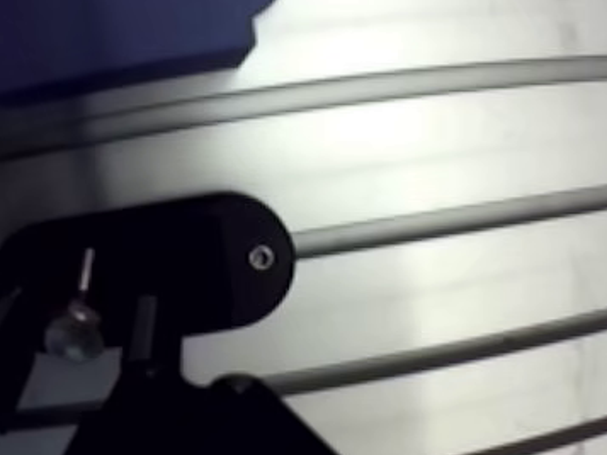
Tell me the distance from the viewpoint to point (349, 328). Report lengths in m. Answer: 0.231
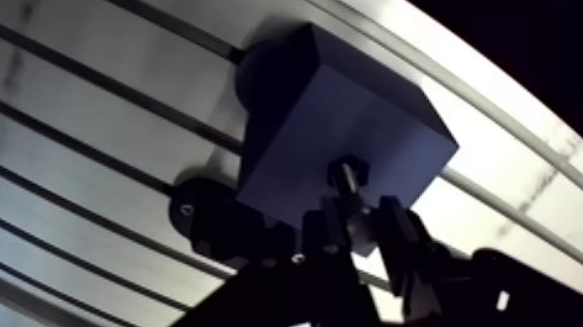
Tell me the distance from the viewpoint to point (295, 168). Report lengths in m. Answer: 0.206
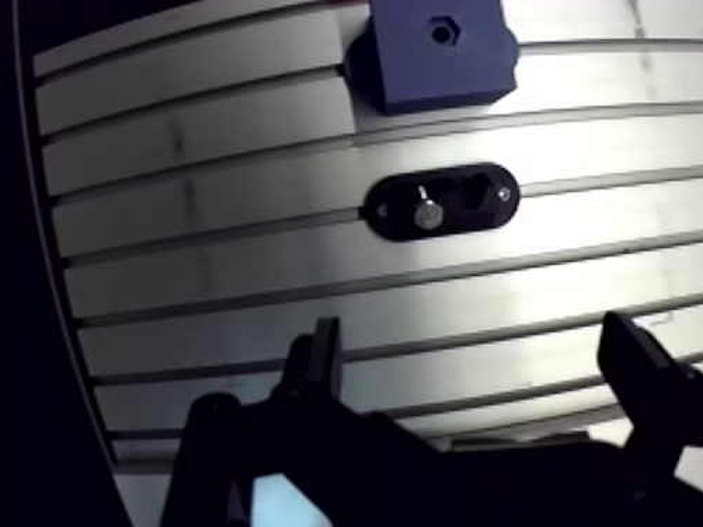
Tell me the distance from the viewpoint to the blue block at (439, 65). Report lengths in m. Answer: 0.280
